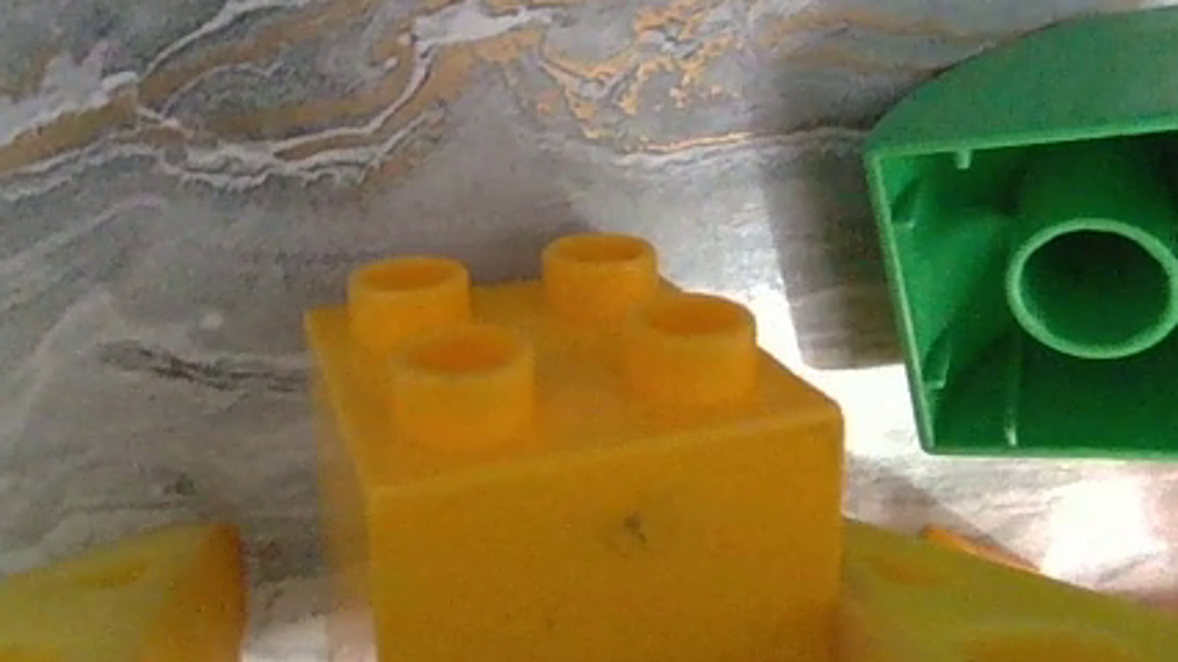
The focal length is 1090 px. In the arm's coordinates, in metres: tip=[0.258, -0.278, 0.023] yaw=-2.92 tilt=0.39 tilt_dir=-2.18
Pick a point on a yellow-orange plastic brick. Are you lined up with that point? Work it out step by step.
Yellow-orange plastic brick: at (566, 475)
Spot straight below the gripper: (500, 579)
Offset right in the picture ≈ -0.003 m
Offset up in the picture ≈ 0.021 m
Picture right, in the arm's axes = (cos(yaw), sin(yaw)) = (cos(-2.92), sin(-2.92)) = (-0.976, -0.220)
Picture up, in the arm's axes = (-sin(yaw), cos(yaw)) = (0.220, -0.976)
Move = offset right × picture right + offset up × picture up = -0.003 × (-0.976, -0.220) + 0.021 × (0.220, -0.976) = (0.008, -0.020) m
Target = tip + move = (0.258, -0.278) + (0.008, -0.020) = (0.266, -0.298) m
Length of the move = √(0.008² + (-0.020)²) = 0.022 m
Lined up (within 0.02 m)? 0.022 ≥ 0.02, so no
